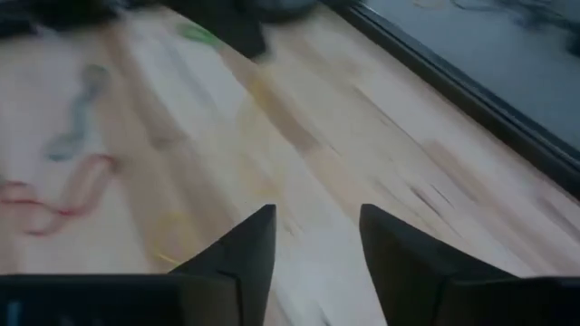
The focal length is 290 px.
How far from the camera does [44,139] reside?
12.37 inches

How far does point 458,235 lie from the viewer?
0.282 meters

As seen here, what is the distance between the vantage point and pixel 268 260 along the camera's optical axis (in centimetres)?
8.8

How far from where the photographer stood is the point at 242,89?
379 millimetres

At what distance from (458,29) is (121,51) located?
2483mm

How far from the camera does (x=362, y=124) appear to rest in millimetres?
358

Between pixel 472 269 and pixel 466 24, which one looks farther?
pixel 466 24

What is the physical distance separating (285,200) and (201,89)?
0.621ft

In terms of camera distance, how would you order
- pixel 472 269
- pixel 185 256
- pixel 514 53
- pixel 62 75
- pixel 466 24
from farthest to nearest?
pixel 466 24
pixel 514 53
pixel 62 75
pixel 185 256
pixel 472 269

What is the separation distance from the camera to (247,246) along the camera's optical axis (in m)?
0.071

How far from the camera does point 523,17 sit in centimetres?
235.7

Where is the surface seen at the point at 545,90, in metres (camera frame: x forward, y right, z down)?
(1.839, 1.598, -0.469)

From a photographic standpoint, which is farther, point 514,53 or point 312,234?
point 514,53

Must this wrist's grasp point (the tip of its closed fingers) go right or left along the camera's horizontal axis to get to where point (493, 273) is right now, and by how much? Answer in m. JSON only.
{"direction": "right", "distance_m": 0.031}

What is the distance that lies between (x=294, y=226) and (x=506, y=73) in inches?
88.52

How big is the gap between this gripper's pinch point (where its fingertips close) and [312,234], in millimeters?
171

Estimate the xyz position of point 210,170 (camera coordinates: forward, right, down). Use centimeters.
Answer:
(30.6, -8.3, 0.6)

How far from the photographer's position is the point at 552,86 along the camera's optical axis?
1.868 m

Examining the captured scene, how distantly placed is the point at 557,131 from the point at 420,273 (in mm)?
2138

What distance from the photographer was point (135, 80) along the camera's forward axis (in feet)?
1.235

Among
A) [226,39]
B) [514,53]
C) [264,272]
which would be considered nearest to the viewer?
[264,272]

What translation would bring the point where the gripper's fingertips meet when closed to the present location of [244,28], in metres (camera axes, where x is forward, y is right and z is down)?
(0.061, -0.038, -0.097)

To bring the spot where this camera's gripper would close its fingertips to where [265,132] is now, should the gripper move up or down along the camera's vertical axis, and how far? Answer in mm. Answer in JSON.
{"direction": "up", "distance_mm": 55}

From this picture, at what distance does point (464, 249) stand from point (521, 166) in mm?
143

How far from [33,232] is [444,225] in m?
0.379

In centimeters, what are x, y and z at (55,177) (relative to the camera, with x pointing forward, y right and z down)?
(28.9, -23.2, 1.3)
